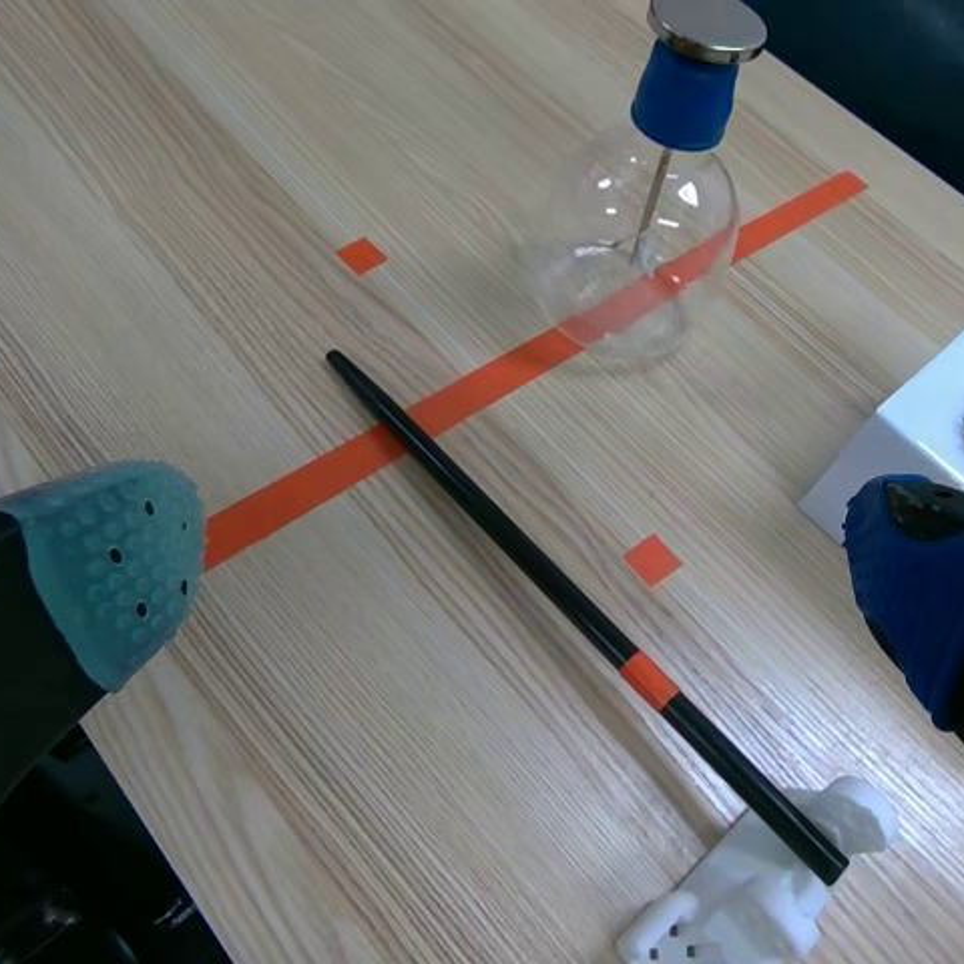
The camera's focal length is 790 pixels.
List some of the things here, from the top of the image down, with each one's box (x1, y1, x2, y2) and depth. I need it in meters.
clear glass flask: [526, 0, 765, 359], 0.339 m
black rod: [327, 349, 848, 886], 0.265 m
white plastic holder: [617, 777, 898, 964], 0.233 m

